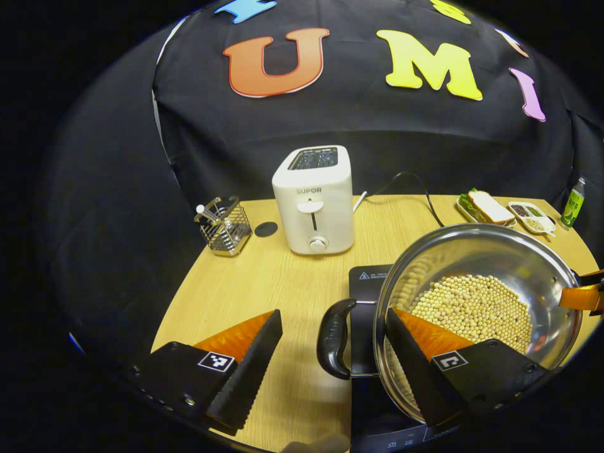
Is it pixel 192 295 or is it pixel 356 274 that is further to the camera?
pixel 192 295

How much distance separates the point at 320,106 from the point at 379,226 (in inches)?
14.34

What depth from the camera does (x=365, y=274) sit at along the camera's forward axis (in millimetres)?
233

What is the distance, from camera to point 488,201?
1.032ft

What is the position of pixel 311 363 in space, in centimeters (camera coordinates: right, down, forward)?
(0.2, 17.8, 18.0)

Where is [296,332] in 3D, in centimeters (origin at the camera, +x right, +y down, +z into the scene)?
(-1.3, 14.9, 21.9)

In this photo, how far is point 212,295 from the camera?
0.936ft

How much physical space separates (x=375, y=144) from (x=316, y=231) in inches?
13.60

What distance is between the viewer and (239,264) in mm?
339

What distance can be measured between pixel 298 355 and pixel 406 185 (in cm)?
54.2

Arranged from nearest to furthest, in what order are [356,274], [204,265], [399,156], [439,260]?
[439,260]
[356,274]
[204,265]
[399,156]

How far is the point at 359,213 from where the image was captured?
422 millimetres

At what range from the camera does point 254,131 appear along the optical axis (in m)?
0.47

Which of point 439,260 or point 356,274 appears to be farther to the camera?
point 356,274

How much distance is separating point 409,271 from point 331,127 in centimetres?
44.2

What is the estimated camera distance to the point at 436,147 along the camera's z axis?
0.43 m

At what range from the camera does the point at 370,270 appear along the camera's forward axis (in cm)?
23.6
